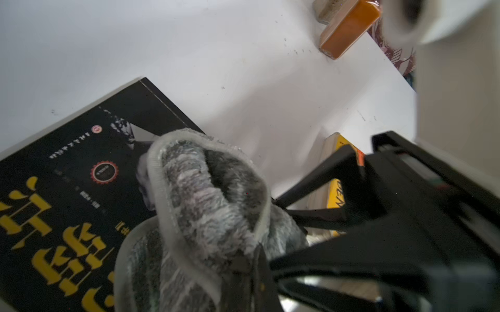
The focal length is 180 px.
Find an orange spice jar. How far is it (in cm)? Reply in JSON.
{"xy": [360, 13], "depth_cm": 24.6}
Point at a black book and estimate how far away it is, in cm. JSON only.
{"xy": [75, 200], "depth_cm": 11.8}
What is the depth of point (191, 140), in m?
0.116
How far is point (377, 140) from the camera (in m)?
0.123
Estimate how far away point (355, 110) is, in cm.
29.5
